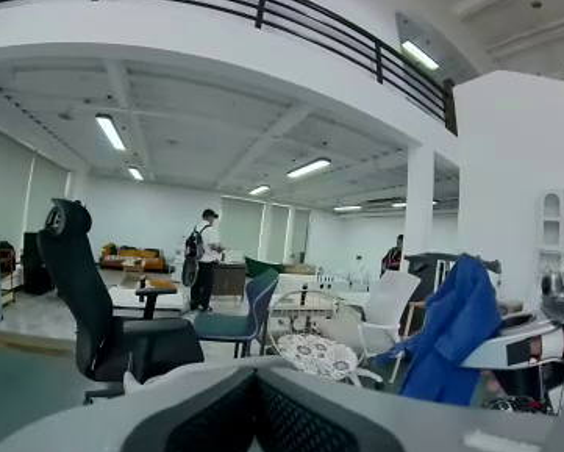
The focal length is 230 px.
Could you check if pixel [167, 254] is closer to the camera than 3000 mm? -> no
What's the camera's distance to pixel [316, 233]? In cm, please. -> 574.9 cm
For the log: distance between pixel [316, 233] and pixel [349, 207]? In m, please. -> 0.991 m
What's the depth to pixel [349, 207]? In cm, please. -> 557.7 cm
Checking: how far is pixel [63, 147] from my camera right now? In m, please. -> 3.591 m
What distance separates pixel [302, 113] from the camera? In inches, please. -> 101.0 in
